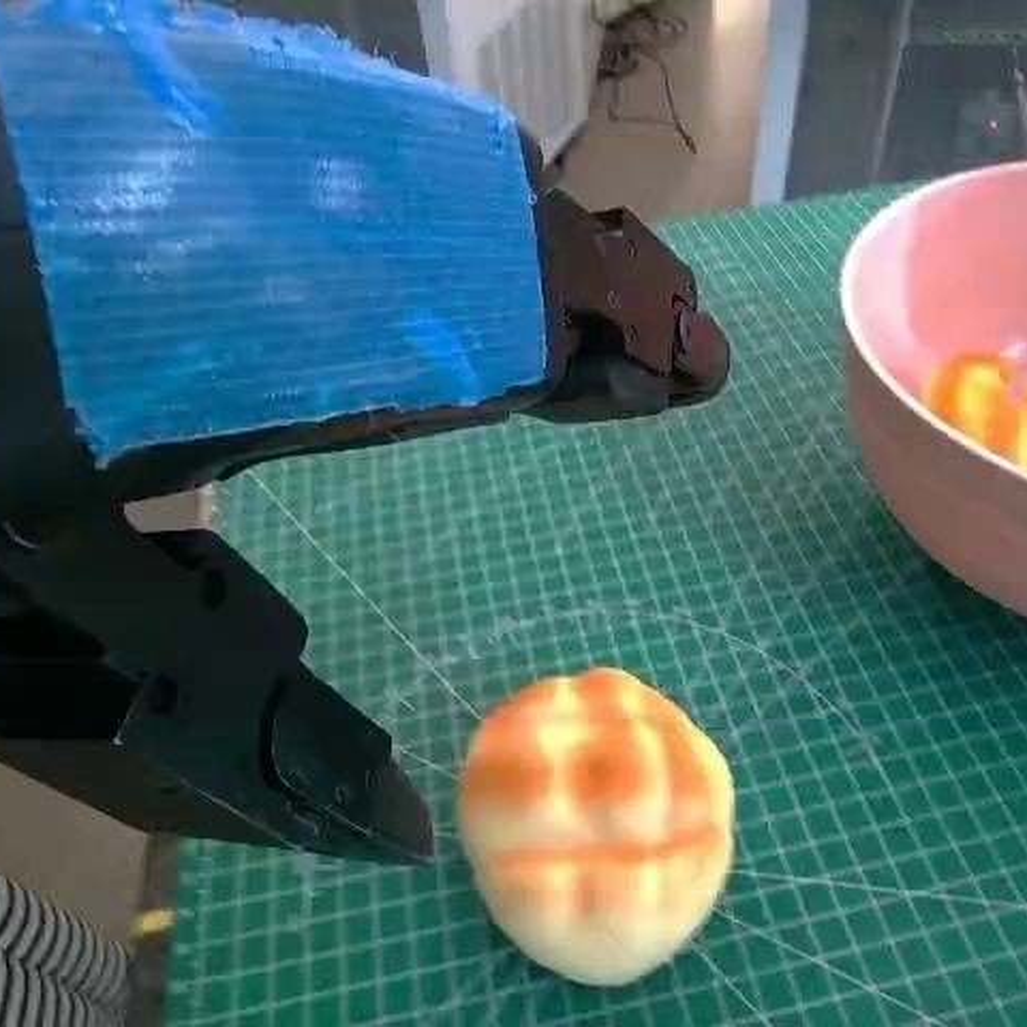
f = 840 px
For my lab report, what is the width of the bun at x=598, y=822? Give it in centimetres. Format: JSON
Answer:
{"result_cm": 7.2}
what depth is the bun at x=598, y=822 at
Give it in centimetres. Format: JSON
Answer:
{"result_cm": 19.2}
